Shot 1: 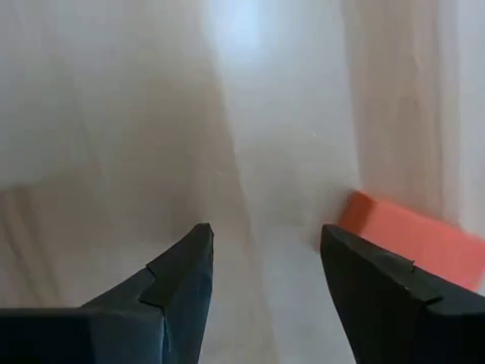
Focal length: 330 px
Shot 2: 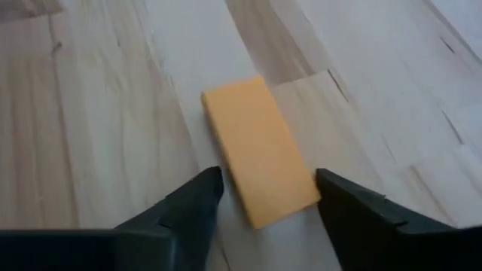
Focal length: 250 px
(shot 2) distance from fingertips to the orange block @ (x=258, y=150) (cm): 2.2
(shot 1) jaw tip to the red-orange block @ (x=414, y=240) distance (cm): 5.6
